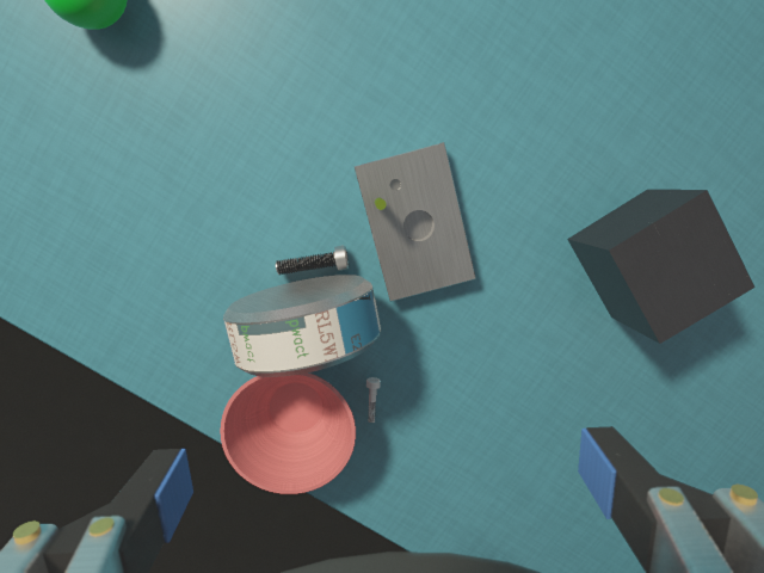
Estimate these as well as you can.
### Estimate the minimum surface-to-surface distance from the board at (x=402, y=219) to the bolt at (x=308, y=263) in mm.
18

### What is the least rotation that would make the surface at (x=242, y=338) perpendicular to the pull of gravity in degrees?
40

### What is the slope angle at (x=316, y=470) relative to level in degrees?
65

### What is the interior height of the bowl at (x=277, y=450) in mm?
36

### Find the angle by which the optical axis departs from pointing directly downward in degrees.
12

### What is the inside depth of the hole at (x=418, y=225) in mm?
11

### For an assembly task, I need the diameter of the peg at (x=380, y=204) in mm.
6

